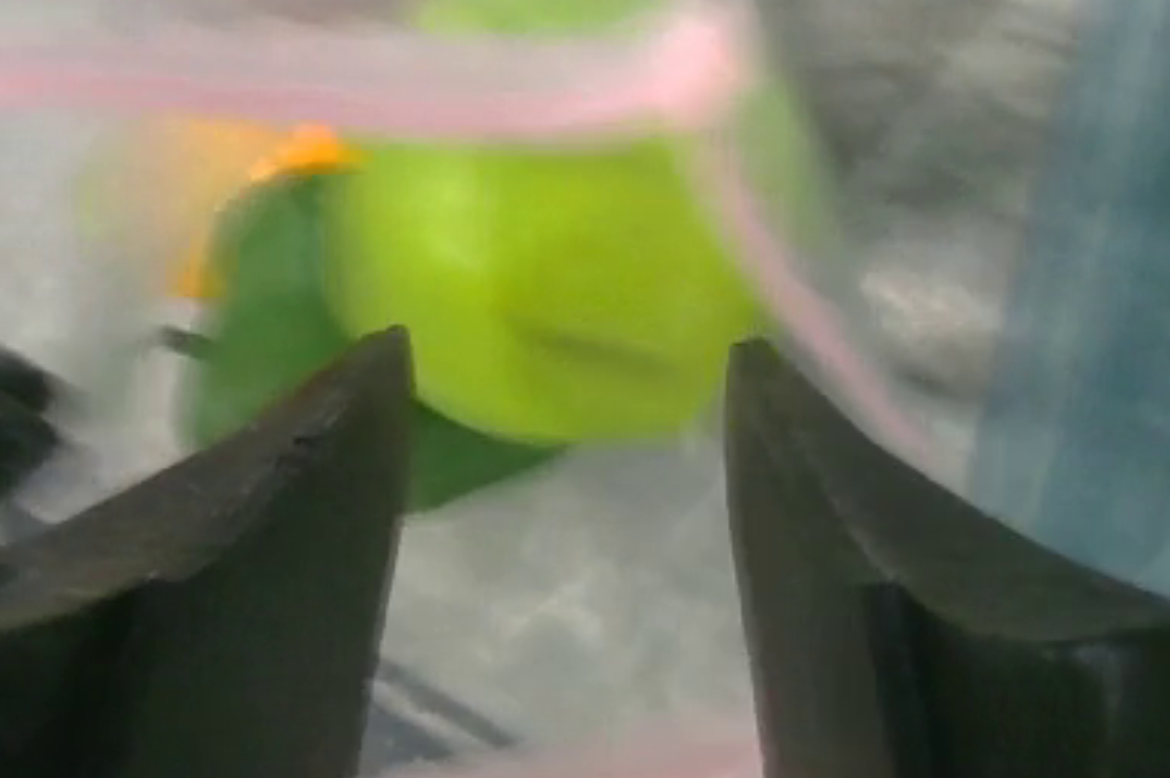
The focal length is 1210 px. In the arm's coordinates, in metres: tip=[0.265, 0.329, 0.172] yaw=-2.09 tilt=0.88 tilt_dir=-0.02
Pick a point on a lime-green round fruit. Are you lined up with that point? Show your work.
Lime-green round fruit: pixel (565, 286)
Where the gripper would land if lowered vertically: (616, 344)
Offset right in the image ~ -0.005 m
Offset up in the image ~ 0.009 m
Image right, in the arm's axes = (cos(yaw), sin(yaw)) = (cos(-2.09), sin(-2.09)) = (-0.496, -0.868)
Image up, in the arm's axes = (-sin(yaw), cos(yaw)) = (0.868, -0.496)
Move = offset right * image right + offset up * image up = -0.005 * (-0.496, -0.868) + 0.009 * (0.868, -0.496) = (0.010, 0.000) m
Goal = tip + move = (0.265, 0.329) + (0.010, 0.000) = (0.275, 0.329) m
Length of the move = sqrt(0.010**2 + 0.000**2) = 0.010 m
Lined up (within 0.02 m)? 0.010 < 0.02, so yes
